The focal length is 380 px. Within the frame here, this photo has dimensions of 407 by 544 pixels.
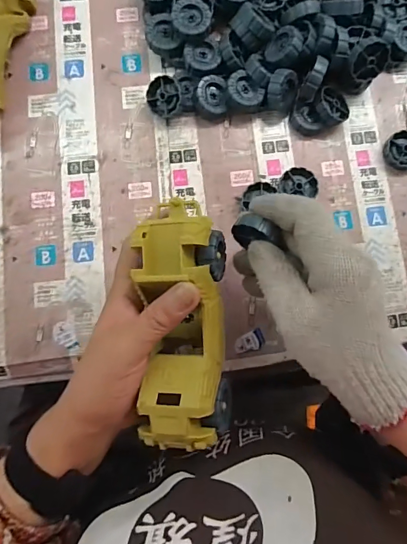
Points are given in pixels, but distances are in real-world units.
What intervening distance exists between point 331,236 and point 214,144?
0.610ft

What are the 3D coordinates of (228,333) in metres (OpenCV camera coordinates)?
(0.026, 0.057, 0.369)

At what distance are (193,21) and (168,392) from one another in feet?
1.090

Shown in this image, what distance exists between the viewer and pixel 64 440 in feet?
0.891

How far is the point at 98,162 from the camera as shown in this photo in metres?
0.379

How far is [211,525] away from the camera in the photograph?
0.276m

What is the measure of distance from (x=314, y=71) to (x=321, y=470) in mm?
331

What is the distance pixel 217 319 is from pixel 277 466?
0.119 metres

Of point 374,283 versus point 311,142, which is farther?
point 311,142

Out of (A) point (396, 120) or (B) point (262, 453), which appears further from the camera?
(A) point (396, 120)

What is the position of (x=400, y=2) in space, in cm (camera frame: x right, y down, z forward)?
(20.7, -28.3, 35.6)

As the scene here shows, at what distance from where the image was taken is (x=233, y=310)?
1.216 feet

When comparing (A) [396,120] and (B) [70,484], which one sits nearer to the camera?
(B) [70,484]

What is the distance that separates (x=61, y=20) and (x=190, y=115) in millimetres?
170

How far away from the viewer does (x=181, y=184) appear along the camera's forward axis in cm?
37.4

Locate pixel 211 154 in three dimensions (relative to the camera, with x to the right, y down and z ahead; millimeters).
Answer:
(9, -121, 375)

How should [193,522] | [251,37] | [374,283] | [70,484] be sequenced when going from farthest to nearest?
[251,37]
[70,484]
[193,522]
[374,283]

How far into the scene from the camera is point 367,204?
14.61 inches

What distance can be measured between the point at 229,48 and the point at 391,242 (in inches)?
9.86

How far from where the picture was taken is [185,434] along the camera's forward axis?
263 mm

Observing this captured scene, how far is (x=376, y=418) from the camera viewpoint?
0.250 meters

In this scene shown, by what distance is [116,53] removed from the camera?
1.249 feet

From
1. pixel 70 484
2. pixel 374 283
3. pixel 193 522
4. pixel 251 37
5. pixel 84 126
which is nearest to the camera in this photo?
pixel 374 283
